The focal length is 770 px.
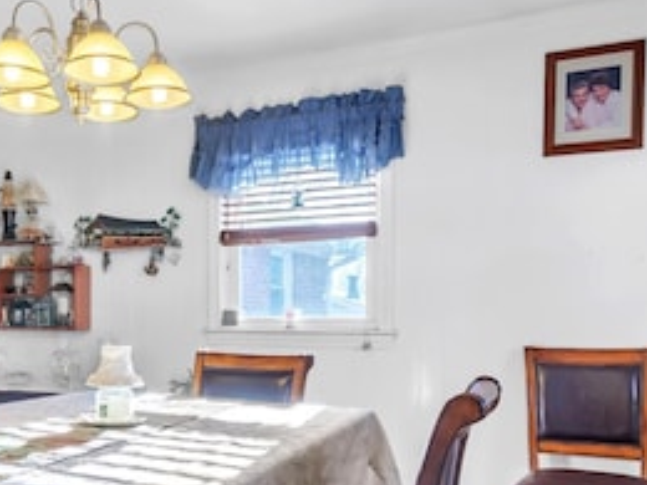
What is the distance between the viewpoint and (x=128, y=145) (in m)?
4.01

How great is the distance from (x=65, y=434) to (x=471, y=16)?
2411mm

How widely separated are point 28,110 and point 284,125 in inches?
63.4

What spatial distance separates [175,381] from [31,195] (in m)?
1.37

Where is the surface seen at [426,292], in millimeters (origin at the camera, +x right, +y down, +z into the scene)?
(416, 226, 3482)

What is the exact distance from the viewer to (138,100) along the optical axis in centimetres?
219

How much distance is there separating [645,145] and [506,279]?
689 mm

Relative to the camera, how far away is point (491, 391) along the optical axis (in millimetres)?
1547

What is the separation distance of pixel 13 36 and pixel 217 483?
1261 mm

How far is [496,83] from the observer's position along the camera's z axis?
3.48 meters

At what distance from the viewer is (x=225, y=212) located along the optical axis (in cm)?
381

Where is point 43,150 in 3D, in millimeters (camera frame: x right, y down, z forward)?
(-1577, -524, 4212)

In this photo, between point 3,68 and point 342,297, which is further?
point 342,297

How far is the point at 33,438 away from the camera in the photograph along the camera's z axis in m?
1.65

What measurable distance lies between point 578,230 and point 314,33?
1.33m

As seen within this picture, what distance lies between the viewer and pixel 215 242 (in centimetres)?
380

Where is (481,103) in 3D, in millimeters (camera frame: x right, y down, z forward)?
(613, -557, 3491)

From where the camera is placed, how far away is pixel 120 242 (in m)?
3.89

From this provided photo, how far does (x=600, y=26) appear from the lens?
3.38m

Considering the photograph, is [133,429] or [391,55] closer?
[133,429]
